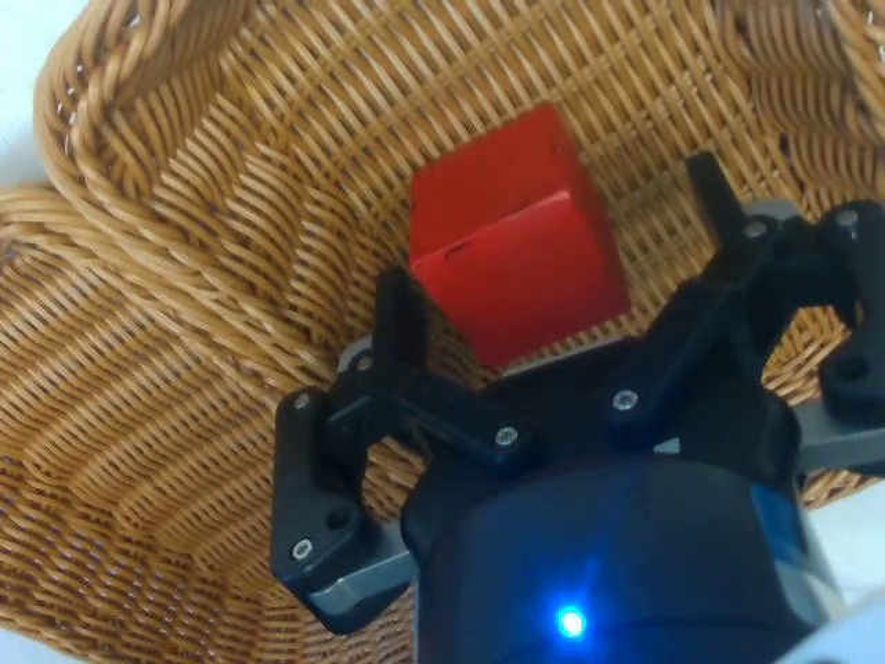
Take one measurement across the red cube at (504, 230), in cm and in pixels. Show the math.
Real size ≈ 6.8 cm
Edges: (462, 146), (559, 337)
Apparent size = √((559 − 462)² + (337 − 146)²) = 214 px
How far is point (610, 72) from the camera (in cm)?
25.9
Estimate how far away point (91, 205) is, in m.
0.220
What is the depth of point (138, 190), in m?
0.224
